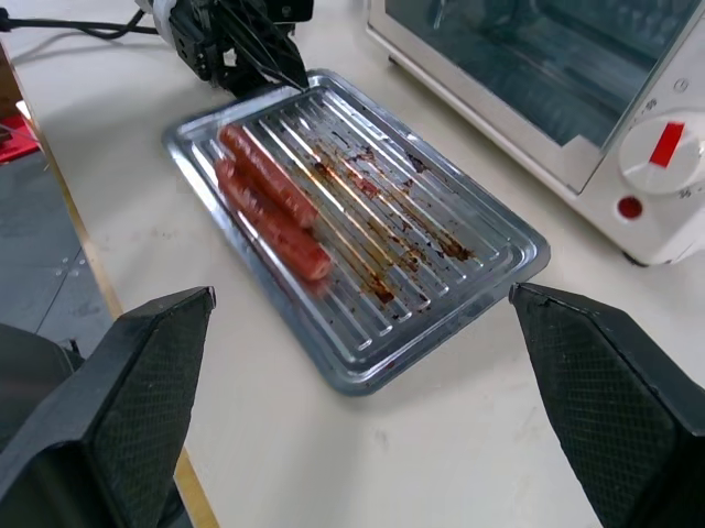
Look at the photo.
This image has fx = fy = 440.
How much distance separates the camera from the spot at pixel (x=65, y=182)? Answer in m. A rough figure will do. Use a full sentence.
From the lens, the spot at pixel (x=65, y=182) is about 0.30m away.
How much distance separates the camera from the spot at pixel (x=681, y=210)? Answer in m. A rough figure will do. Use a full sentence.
From the lens, the spot at pixel (x=681, y=210) is about 0.22m away.
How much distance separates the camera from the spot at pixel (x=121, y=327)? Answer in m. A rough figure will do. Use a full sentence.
From the lens, the spot at pixel (x=121, y=327) is about 0.08m away.
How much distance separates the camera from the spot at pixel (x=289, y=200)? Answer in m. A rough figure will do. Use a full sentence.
From the lens, the spot at pixel (x=289, y=200) is about 0.27m away.
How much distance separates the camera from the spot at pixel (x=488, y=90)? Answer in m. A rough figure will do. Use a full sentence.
From the lens, the spot at pixel (x=488, y=90) is about 0.31m away.
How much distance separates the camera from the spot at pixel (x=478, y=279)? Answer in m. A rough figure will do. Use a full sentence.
From the lens, the spot at pixel (x=478, y=279) is about 0.25m away.
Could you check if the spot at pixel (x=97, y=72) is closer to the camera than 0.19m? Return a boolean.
false
